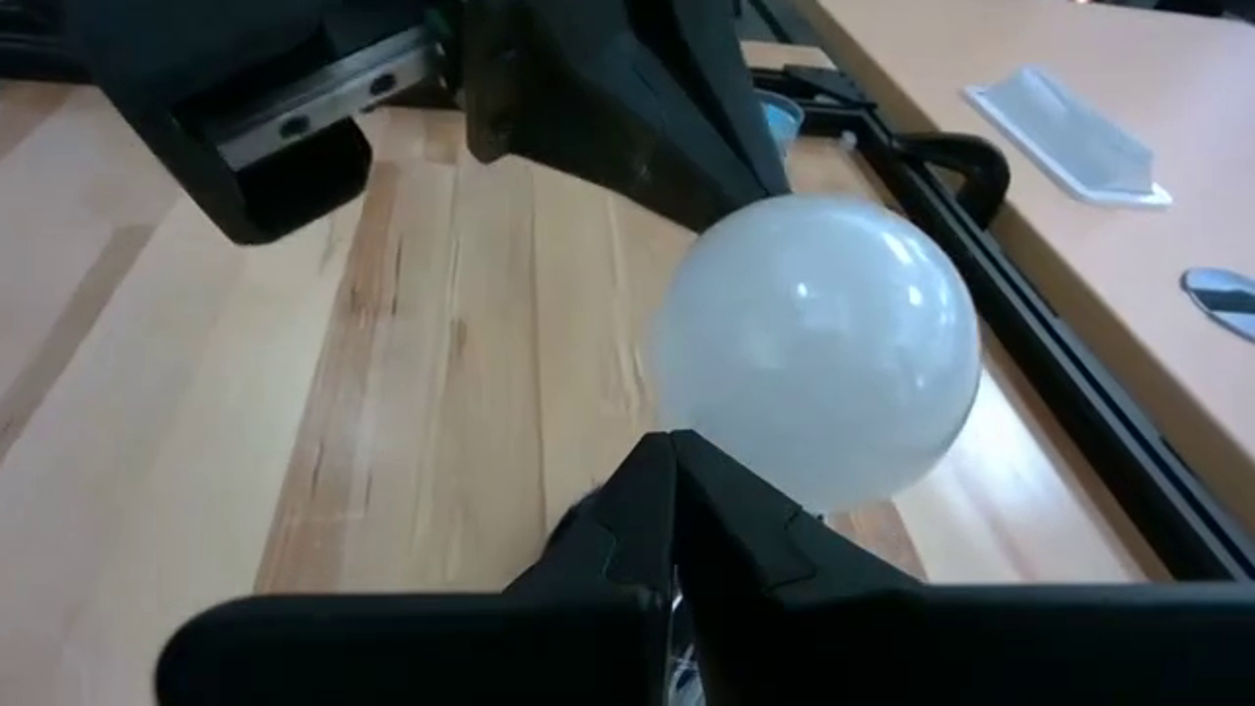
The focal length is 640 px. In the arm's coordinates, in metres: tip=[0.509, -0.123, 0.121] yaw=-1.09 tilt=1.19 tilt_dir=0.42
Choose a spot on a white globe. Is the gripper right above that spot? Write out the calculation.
White globe: at (822, 350)
Where the gripper would land: (598, 701)
Gap right in the image ≈ 0.023 m
Gap up in the image ≈ 0.016 m
Image right, in the arm's axes = (cos(yaw), sin(yaw)) = (cos(-1.09), sin(-1.09)) = (0.462, -0.887)
Image up, in the arm's axes = (-sin(yaw), cos(yaw)) = (0.887, 0.462)
Move = gap right × image right + gap up × image up = 0.023 × (0.462, -0.887) + 0.016 × (0.887, 0.462) = (0.025, -0.013) m
Target = tip + move = (0.509, -0.123) + (0.025, -0.013) = (0.534, -0.136) m
Distance to move = √(0.025² + (-0.013)²) = 0.028 m
Lined up (within 0.02 m)? 0.028 ≥ 0.02, so no
